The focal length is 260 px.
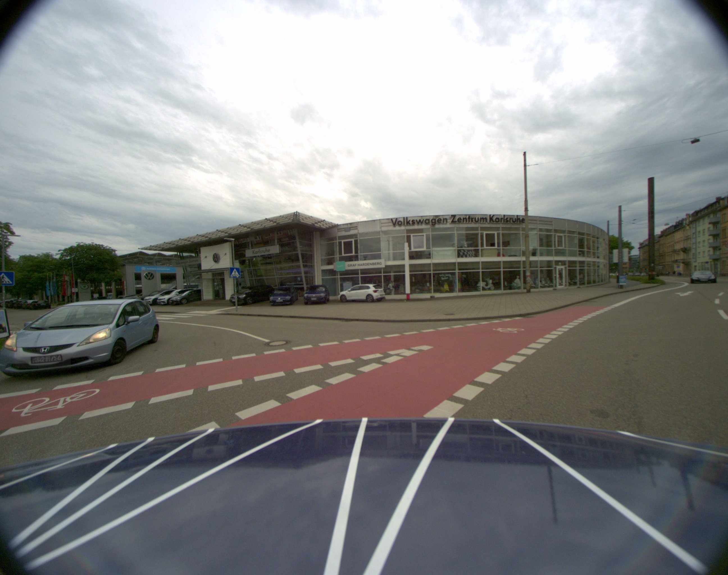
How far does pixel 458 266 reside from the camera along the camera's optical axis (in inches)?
930

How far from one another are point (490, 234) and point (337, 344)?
81.8ft

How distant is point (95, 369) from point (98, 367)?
54 millimetres

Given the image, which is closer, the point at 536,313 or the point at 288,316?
the point at 536,313

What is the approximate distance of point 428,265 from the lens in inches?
924

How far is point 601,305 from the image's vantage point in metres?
14.0

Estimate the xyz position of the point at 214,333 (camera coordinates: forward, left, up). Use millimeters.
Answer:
(10387, 6121, -1732)

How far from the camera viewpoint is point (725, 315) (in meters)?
9.09

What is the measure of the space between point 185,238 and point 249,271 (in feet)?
23.8

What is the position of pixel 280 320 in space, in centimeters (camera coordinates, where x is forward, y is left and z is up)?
(1400, 466, -165)

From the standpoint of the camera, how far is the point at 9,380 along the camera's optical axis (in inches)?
193

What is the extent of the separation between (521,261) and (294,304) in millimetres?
21246

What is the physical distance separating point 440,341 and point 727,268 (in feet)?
285

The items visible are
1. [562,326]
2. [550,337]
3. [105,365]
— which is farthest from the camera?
[562,326]

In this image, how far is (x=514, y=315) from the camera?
1135 centimetres

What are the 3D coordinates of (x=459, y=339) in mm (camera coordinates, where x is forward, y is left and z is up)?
(7410, -2715, -1426)

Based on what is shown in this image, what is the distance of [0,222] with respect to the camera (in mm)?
37835

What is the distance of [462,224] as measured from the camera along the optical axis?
22.6 m

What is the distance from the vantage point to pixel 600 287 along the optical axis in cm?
2587

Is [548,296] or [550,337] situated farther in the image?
[548,296]

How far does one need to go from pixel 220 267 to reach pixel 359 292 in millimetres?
17297

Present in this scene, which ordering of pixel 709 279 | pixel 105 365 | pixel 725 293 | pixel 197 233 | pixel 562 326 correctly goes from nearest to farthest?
pixel 105 365 → pixel 562 326 → pixel 725 293 → pixel 197 233 → pixel 709 279

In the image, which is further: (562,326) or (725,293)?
(725,293)
